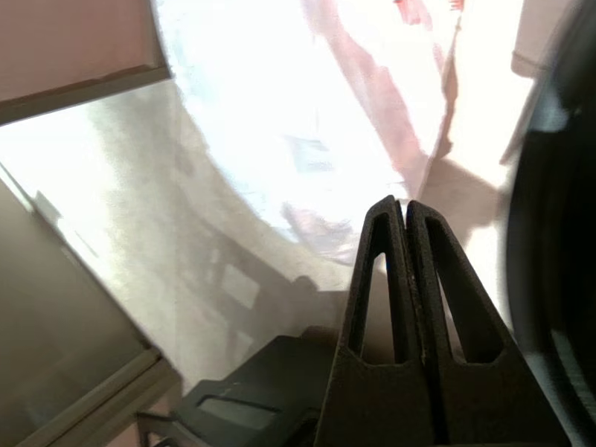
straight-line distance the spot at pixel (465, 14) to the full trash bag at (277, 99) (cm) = 16.0
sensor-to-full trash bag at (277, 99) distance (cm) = 35.5
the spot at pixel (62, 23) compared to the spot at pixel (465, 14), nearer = spot at pixel (465, 14)
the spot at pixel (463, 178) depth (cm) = 42.2
